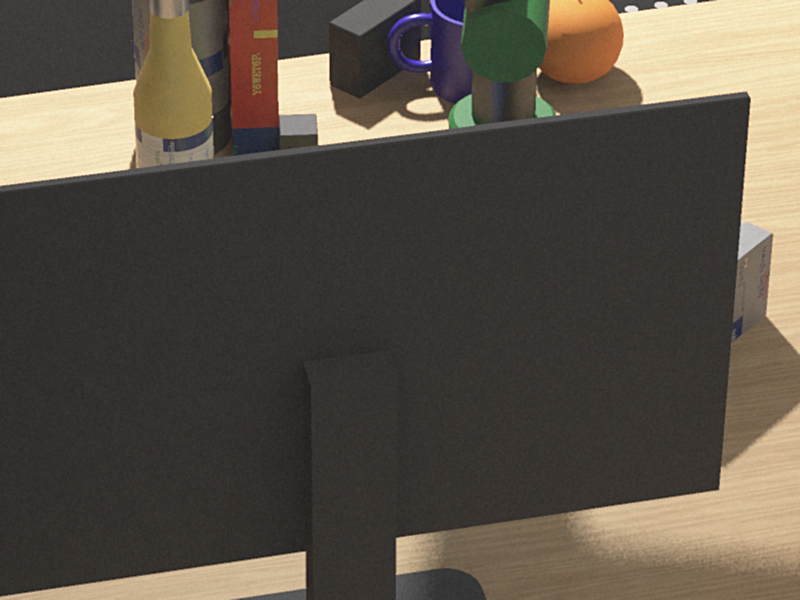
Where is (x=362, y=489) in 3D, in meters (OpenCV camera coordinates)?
(-0.024, 0.120, 2.209)

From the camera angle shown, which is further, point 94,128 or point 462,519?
point 94,128

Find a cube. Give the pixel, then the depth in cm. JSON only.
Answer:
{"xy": [298, 131], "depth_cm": 281.1}

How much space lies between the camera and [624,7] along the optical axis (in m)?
4.45

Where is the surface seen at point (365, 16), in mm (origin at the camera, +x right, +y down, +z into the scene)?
(-29, -235, 2889)

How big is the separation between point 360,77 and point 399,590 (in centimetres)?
62.3

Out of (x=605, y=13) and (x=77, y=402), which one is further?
(x=605, y=13)

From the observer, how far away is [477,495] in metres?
2.27

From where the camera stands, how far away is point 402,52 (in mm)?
2926

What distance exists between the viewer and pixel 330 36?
2.89 m

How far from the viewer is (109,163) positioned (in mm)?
2827

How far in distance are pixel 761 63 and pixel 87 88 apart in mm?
570

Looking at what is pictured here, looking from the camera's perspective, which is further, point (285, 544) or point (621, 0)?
point (621, 0)

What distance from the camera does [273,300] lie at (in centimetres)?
213.6

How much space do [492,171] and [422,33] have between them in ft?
7.20

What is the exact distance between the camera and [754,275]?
8.616 feet

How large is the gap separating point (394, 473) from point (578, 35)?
2.487ft

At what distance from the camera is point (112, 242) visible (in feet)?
6.83
